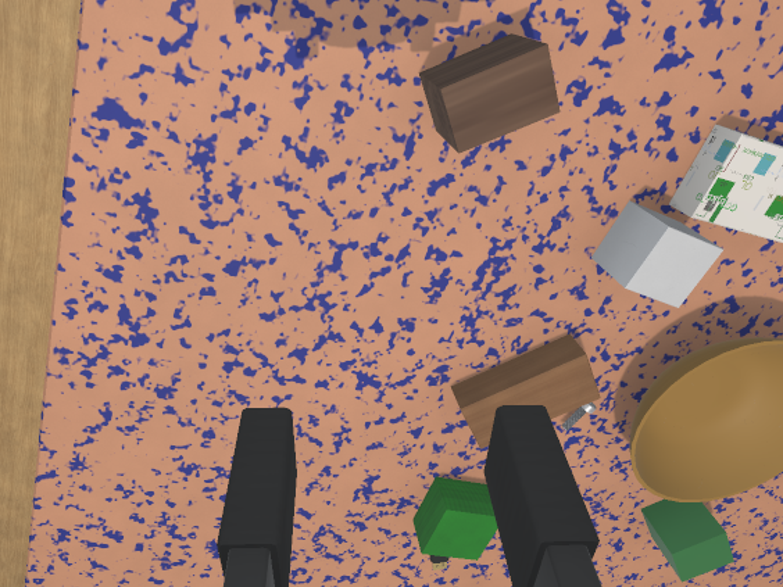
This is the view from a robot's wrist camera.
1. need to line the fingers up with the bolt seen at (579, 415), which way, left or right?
Right
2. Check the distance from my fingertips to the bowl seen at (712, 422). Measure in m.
0.434 metres
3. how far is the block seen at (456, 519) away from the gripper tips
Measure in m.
0.345 metres
